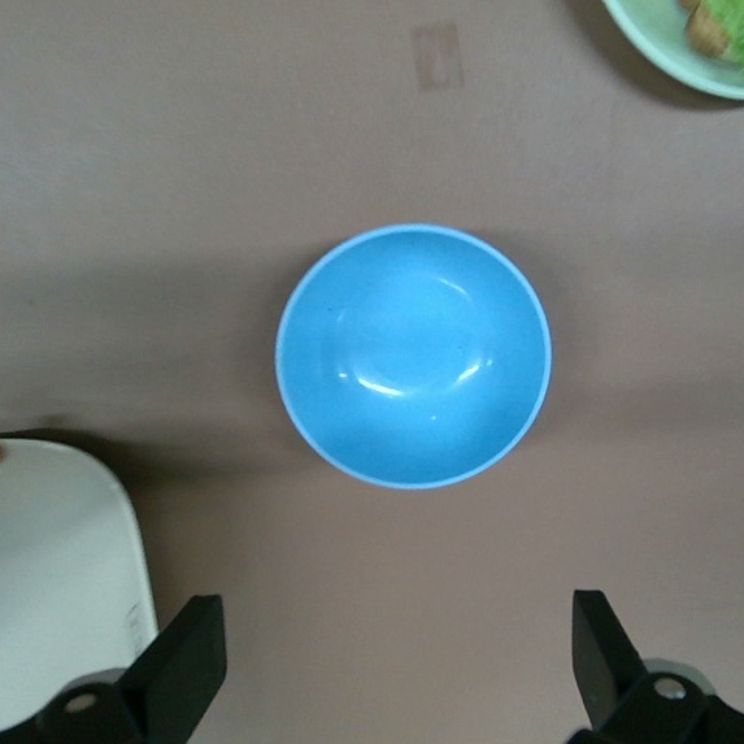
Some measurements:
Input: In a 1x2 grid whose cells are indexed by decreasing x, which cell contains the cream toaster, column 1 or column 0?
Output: Column 1
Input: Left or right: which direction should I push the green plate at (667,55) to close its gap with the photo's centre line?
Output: Left
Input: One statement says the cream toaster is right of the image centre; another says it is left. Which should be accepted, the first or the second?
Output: The second
